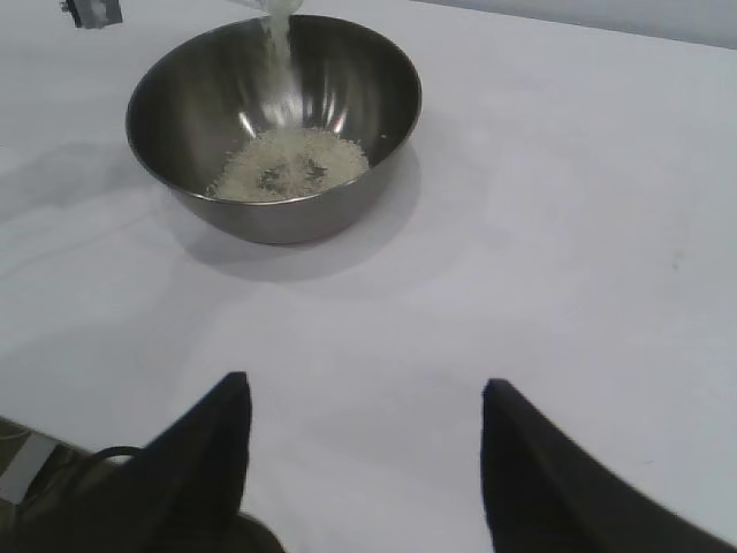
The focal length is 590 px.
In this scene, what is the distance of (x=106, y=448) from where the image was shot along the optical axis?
1.083 ft

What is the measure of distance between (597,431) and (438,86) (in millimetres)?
325

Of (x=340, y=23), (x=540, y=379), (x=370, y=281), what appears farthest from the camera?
(x=340, y=23)

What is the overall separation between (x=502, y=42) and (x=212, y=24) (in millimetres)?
288

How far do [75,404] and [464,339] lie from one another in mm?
234

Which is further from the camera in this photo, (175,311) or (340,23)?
(340,23)

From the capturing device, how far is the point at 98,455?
32.6 centimetres

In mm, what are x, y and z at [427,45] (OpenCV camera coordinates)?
(53, -209, 566)

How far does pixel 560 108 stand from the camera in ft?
1.641

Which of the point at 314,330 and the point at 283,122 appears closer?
the point at 314,330

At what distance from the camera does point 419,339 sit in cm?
36.6

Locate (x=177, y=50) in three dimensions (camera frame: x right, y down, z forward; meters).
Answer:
(-0.141, -0.155, 0.431)

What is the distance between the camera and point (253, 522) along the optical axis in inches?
11.87

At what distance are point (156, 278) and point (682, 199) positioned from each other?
0.376 metres

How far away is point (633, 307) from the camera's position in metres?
0.376

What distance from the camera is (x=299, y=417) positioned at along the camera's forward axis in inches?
13.30

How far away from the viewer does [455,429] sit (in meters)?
0.330

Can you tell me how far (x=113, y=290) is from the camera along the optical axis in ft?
1.306

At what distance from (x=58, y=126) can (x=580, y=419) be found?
1.542 ft

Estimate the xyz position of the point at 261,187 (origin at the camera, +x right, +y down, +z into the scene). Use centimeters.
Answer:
(-8.3, -5.8, 44.7)

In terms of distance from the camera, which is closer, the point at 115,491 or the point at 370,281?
the point at 115,491

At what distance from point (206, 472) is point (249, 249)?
1.096ft

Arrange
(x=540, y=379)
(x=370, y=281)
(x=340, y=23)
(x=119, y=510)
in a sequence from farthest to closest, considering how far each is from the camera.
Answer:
1. (x=340, y=23)
2. (x=370, y=281)
3. (x=540, y=379)
4. (x=119, y=510)
